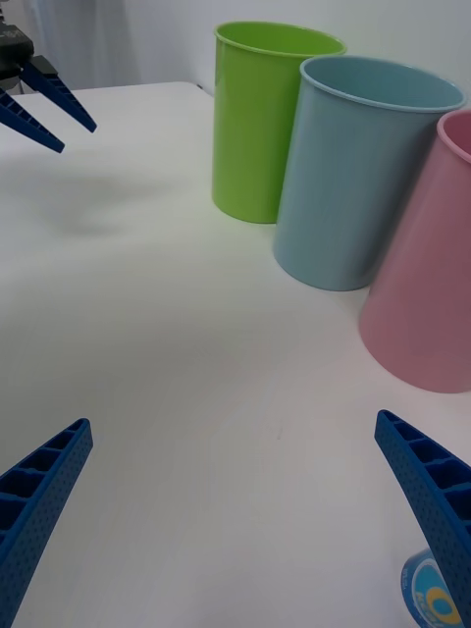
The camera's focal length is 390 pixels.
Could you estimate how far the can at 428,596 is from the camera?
roughly 9.4 in
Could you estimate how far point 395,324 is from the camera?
roughly 14.7 in
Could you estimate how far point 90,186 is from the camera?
roughly 23.8 in
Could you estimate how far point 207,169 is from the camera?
roughly 26.7 in
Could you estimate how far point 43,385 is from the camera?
roughly 14.2 in
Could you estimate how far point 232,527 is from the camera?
roughly 11.4 in
